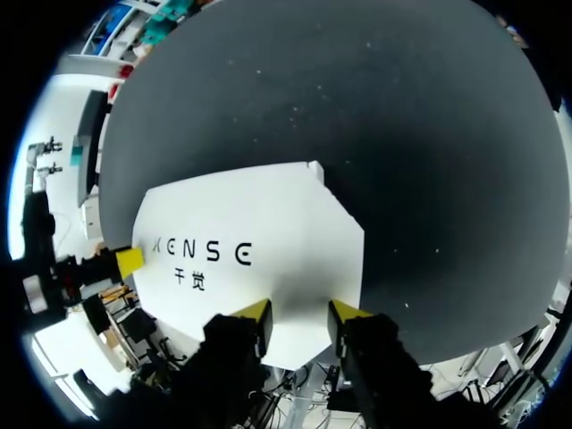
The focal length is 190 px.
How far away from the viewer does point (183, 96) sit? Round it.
Point (183, 96) sits about 18 cm away.

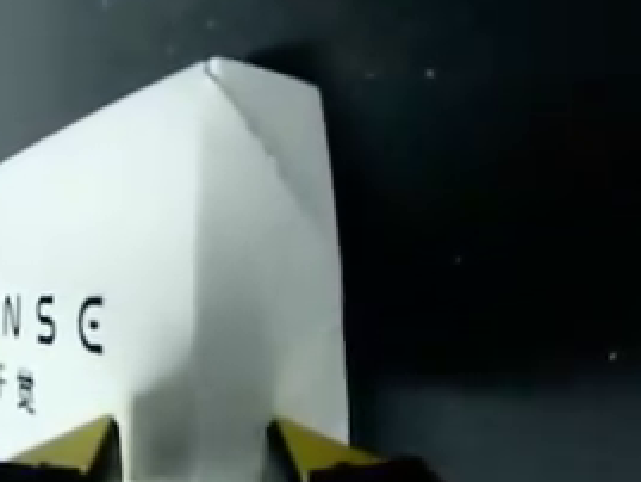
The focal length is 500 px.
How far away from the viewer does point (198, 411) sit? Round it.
Point (198, 411) sits about 10 cm away.

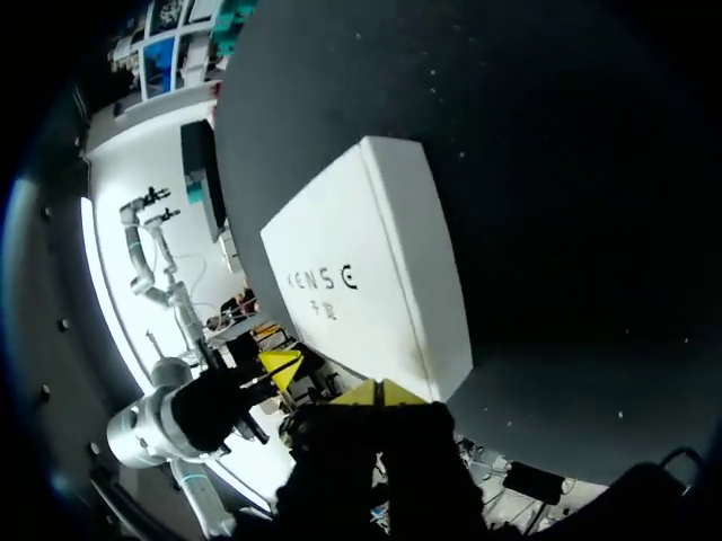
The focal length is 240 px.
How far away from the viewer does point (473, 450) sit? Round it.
Point (473, 450) sits about 85 cm away.

